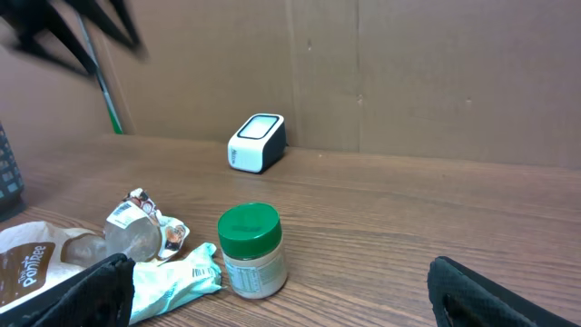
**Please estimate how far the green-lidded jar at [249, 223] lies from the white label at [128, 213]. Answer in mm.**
212 mm

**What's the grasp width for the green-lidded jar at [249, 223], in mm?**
Probably around 61 mm.

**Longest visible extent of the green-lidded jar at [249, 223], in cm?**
Best guess, 10.1 cm.

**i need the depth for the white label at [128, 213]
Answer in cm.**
The camera is 40.9 cm from the white label at [128, 213].

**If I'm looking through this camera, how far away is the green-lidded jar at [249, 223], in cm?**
Approximately 30.4 cm.

